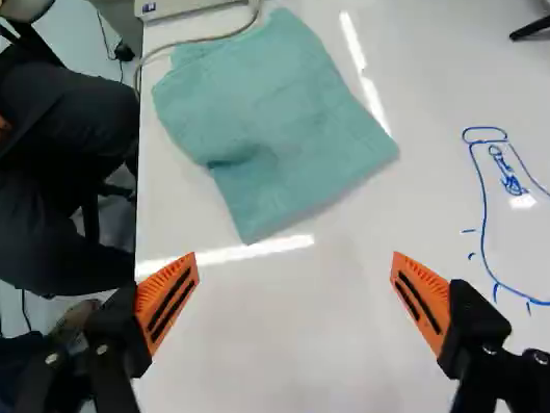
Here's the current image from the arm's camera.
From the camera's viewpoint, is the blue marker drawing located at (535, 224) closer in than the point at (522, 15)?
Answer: Yes.
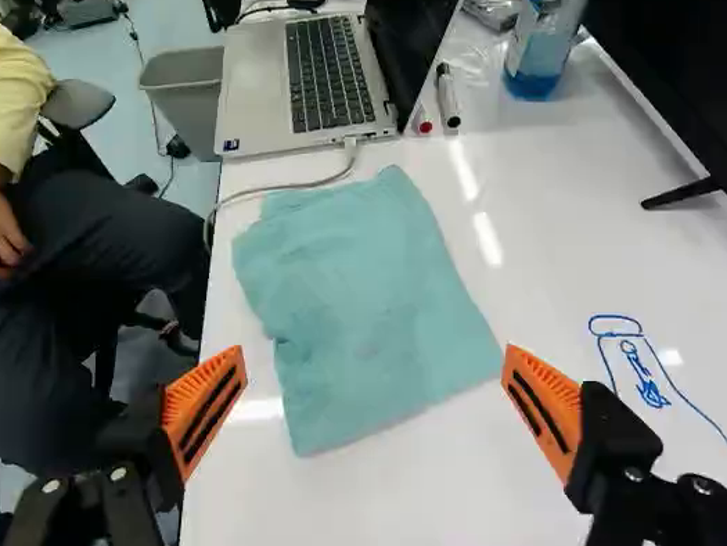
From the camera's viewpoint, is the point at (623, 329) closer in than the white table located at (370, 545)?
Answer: No.
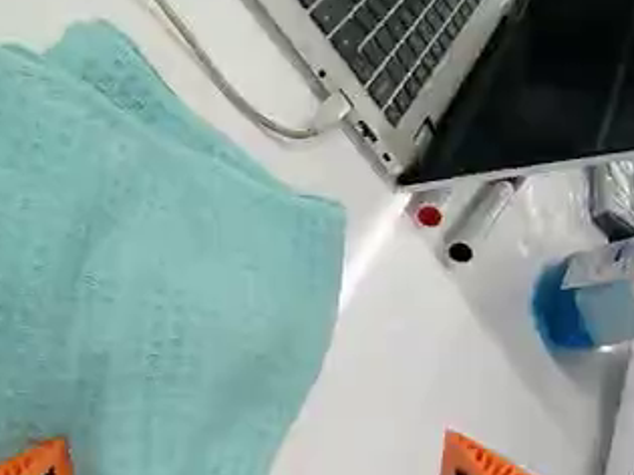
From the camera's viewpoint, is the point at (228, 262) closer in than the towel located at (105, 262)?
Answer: No.
